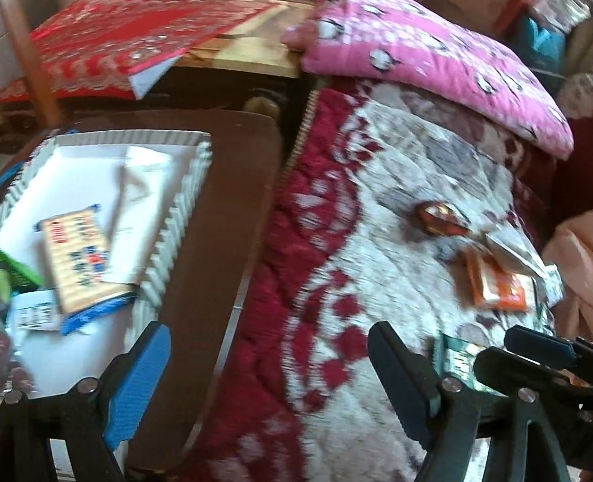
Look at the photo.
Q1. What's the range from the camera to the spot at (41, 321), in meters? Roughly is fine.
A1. About 0.15 m from the camera.

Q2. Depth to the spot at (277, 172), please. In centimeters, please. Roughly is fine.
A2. Estimated at 31 cm.

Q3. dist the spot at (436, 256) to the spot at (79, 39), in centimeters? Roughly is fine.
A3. It's about 113 cm.

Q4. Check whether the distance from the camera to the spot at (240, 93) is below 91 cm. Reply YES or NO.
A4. YES

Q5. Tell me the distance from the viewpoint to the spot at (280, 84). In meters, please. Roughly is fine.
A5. It's roughly 0.51 m from the lens.

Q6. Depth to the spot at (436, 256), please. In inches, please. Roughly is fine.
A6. Estimated at 11 in.

